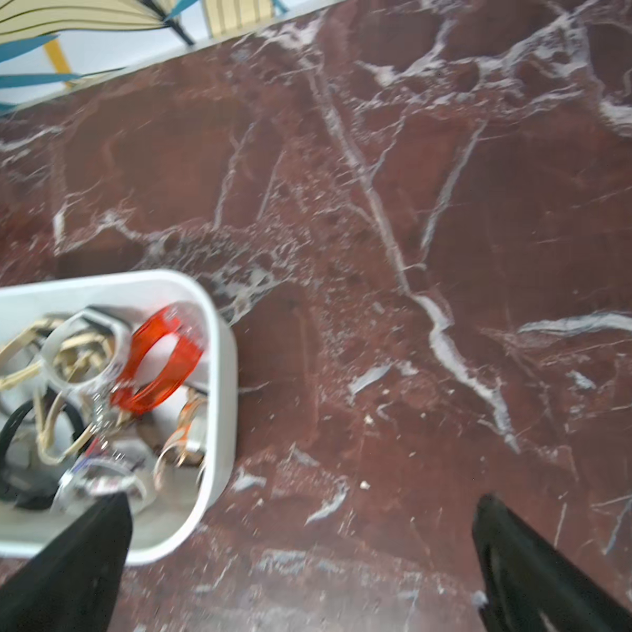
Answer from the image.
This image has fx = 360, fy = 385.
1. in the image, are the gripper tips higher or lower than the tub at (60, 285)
lower
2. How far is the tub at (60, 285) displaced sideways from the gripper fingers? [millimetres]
172 millimetres left
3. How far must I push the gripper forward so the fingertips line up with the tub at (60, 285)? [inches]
6.9 inches
